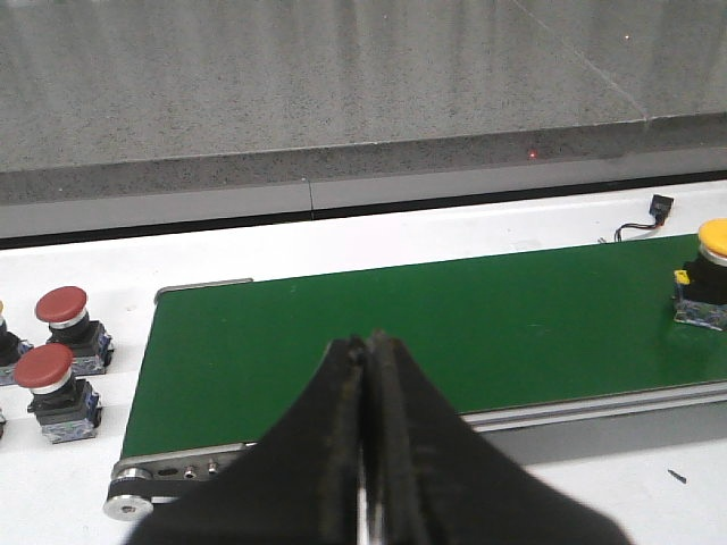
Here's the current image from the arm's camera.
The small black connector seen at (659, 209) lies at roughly 61.9 centimeters from the camera.
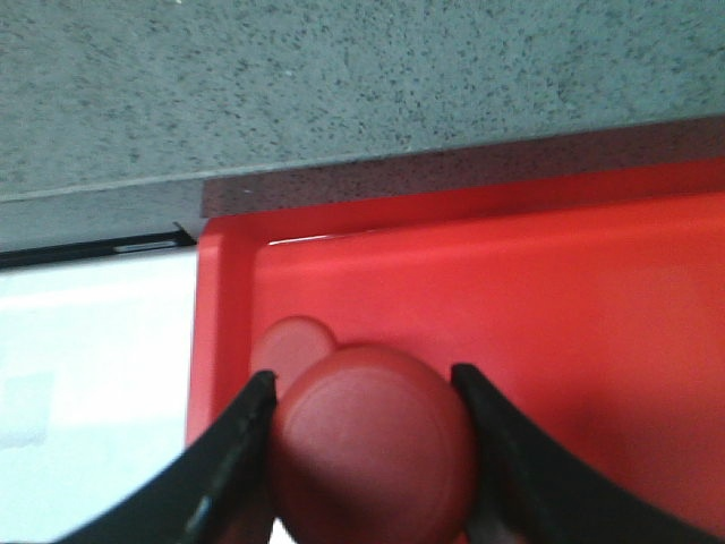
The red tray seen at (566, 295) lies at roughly 30.7 centimeters from the camera.
